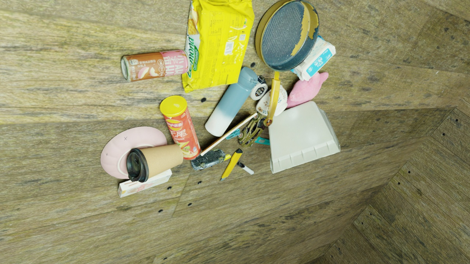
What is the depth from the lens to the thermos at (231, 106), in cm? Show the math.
Opposite edges: (253, 70), (210, 133)
Real size across the view ≈ 22.4 cm
Size in pixels = √((253 − 210)² + (133 − 70)²) = 76 px
Focal length ≈ 340 px
Depth = focal length × real size ÷ size in pixels = 340 × 22.4 ÷ 76 = 100.2 cm
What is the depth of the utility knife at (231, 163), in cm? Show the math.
Opposite edges: (239, 148), (222, 180)
Real size across the view ≈ 13.6 cm
Size in pixels = √((239 − 222)² + (180 − 148)²) = 36 px
Depth = focal length × real size ÷ size in pixels = 340 × 13.6 ÷ 36 = 128.4 cm
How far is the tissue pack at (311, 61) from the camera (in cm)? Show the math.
Opposite edges: (329, 42), (299, 79)
Real size across the view ≈ 14.4 cm
Size in pixels = √((329 − 299)² + (79 − 42)²) = 48 px
Depth = focal length × real size ÷ size in pixels = 340 × 14.4 ÷ 48 = 102.0 cm
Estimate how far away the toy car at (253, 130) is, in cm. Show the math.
Opposite edges: (265, 116), (240, 145)
Real size across the view ≈ 13.2 cm
Size in pixels = √((265 − 240)² + (145 − 116)²) = 38 px
Depth = focal length × real size ÷ size in pixels = 340 × 13.2 ÷ 38 = 118.1 cm
